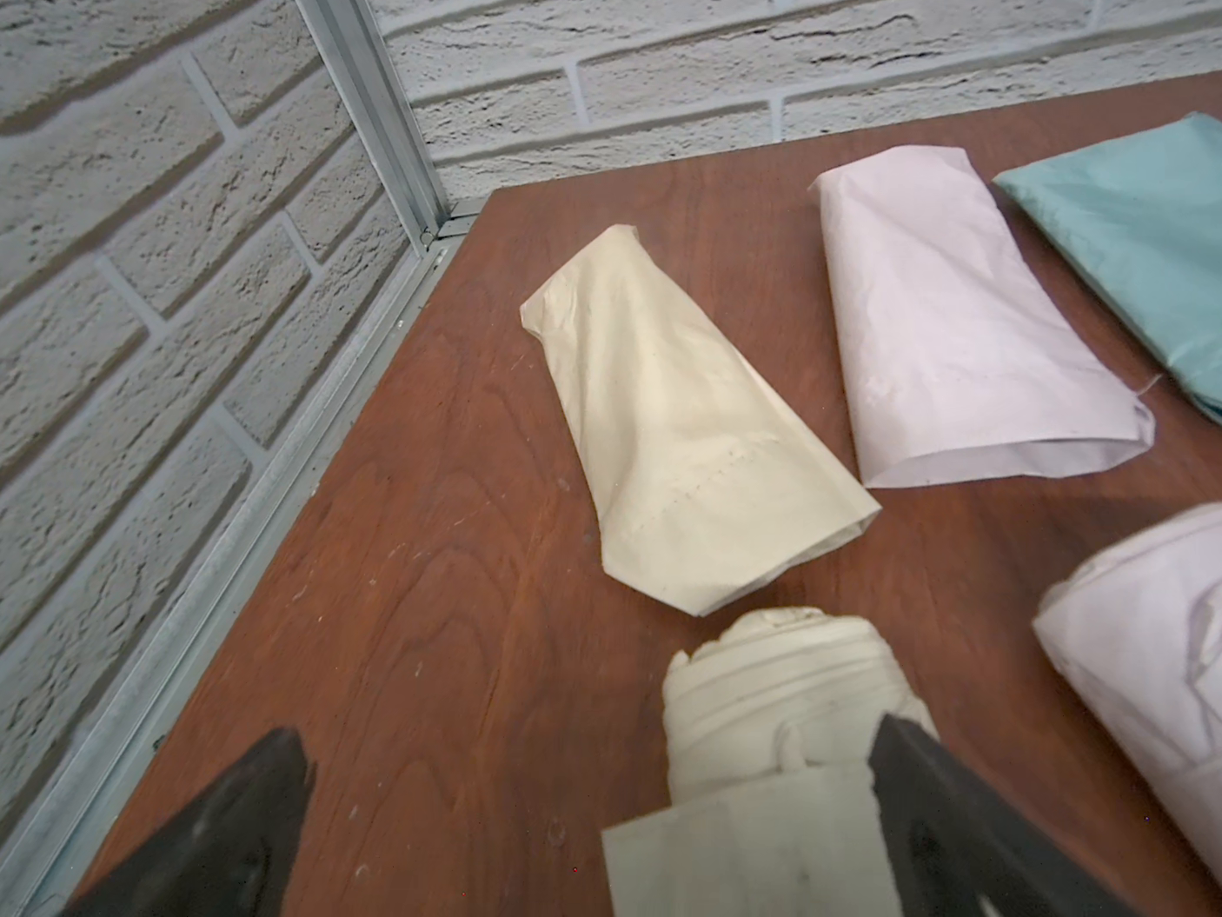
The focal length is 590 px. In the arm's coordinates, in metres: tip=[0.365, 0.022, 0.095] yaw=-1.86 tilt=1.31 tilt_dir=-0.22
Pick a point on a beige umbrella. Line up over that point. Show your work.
Beige umbrella: at (776, 713)
Going straight down, the gripper lands at: (650, 831)
Error right in the image ≈ 0.031 m
Error up in the image ≈ 0.016 m
Image right, in the arm's axes = (cos(yaw), sin(yaw)) = (cos(-1.86), sin(-1.86)) = (-0.285, -0.958)
Image up, in the arm's axes = (-sin(yaw), cos(yaw)) = (0.958, -0.285)
Move = error right × image right + error up × image up = 0.031 × (-0.285, -0.958) + 0.016 × (0.958, -0.285) = (0.006, -0.034) m
New position = tip + move = (0.365, 0.022) + (0.006, -0.034) = (0.371, -0.012) m
Distance to move = √(0.006² + (-0.034)²) = 0.035 m
Lined up to begin with (within 0.02 m)? 0.035 ≥ 0.02, so no
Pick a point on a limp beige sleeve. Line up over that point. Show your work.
Limp beige sleeve: at (685, 433)
Going straight down, the gripper lands at: (650, 831)
Error right in the image ≈ 0.020 m
Error up in the image ≈ 0.111 m
Image right, in the arm's axes = (cos(yaw), sin(yaw)) = (cos(-1.86), sin(-1.86)) = (-0.285, -0.958)
Image up, in the arm's axes = (-sin(yaw), cos(yaw)) = (0.958, -0.285)
Move = error right × image right + error up × image up = 0.020 × (-0.285, -0.958) + 0.111 × (0.958, -0.285) = (0.101, -0.051) m
New position = tip + move = (0.365, 0.022) + (0.101, -0.051) = (0.466, -0.029) m
Distance to move = √(0.101² + (-0.051)²) = 0.113 m
Lined up to begin with (within 0.02 m)? 0.113 ≥ 0.02, so no
